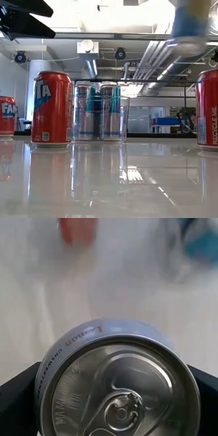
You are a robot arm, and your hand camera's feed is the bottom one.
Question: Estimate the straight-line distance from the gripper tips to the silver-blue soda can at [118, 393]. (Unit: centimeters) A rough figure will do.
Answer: The silver-blue soda can at [118, 393] is 4 cm away.

